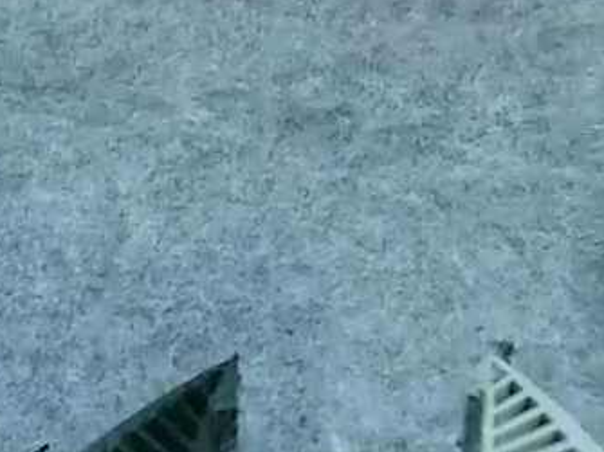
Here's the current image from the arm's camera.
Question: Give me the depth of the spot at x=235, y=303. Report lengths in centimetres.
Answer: The spot at x=235, y=303 sits 18.0 centimetres from the camera.

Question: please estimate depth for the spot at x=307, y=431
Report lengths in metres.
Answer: The distance from the camera to the spot at x=307, y=431 is 0.169 metres.

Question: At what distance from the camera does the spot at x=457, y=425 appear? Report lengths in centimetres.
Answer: The spot at x=457, y=425 appears at a camera distance of 16.6 centimetres.

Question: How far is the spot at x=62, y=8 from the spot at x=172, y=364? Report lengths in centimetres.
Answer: The estimated distance from the spot at x=172, y=364 to the spot at x=62, y=8 is 10.1 centimetres.

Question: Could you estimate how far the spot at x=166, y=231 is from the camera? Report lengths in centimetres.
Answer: The range from the camera to the spot at x=166, y=231 is 18.8 centimetres.

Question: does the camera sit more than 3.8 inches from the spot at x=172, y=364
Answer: Yes

